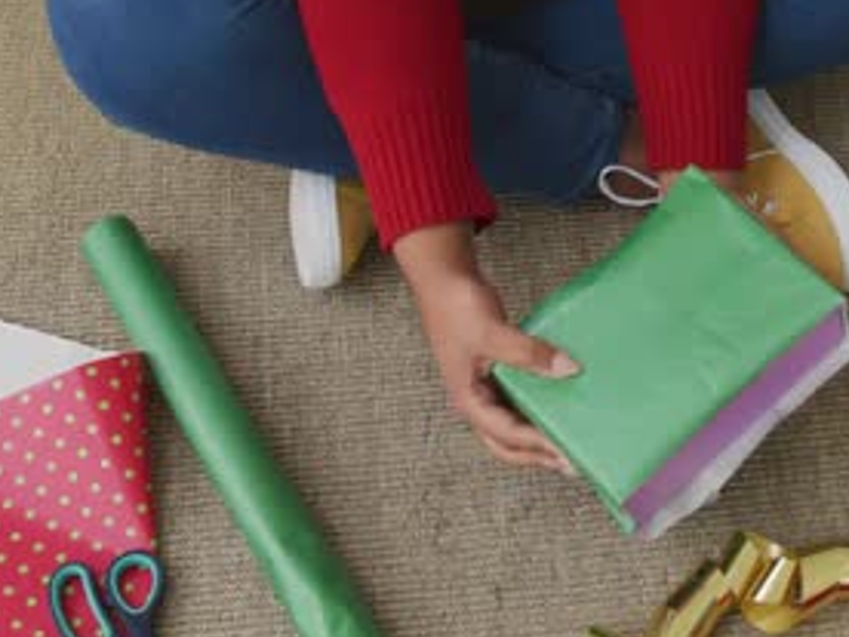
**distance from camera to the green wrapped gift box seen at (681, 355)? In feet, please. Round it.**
4 feet

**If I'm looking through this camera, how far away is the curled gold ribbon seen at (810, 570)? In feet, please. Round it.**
4 feet

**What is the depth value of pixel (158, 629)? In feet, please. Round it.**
4 feet

